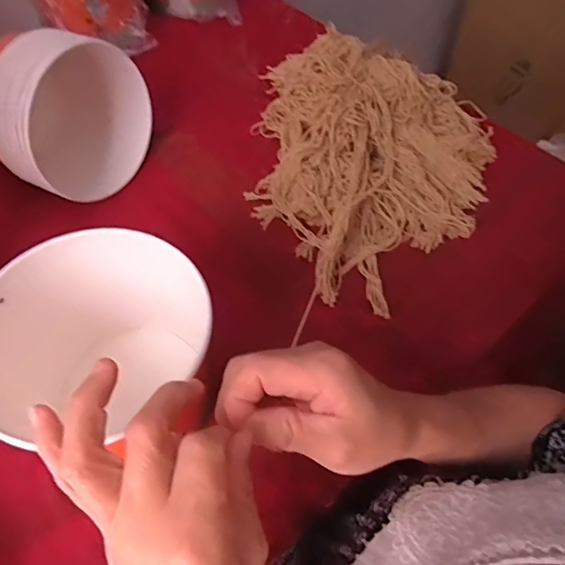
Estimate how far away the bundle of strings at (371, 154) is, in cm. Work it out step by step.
Endpoints: (286, 56), (467, 237)
Physical size ≈ 29.1 cm
Apparent size = √((467 - 286)² + (237 - 56)²) = 256 px
Focal length ≈ 480 px
Depth = focal length · physical size / apparent size = 480 · 29.1 / 256 = 54.6 cm
